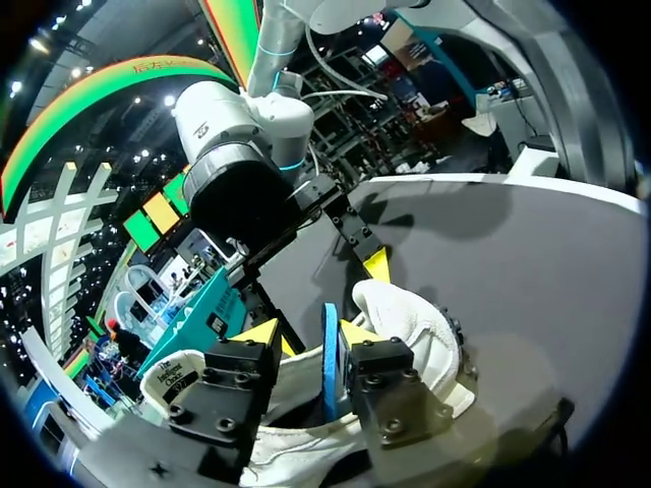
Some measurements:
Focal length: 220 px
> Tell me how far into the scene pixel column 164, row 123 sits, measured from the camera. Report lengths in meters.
Somewhere near 3.448 meters.
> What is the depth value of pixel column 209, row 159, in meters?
Roughly 0.120 meters from the viewpoint.
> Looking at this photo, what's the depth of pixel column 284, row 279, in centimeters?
Roughly 61.5 centimeters.
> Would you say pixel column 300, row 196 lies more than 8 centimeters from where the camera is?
yes
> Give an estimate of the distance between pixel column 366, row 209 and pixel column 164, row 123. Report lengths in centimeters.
That's roughly 538.1 centimeters.
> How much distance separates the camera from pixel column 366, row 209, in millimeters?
615 millimeters from the camera.
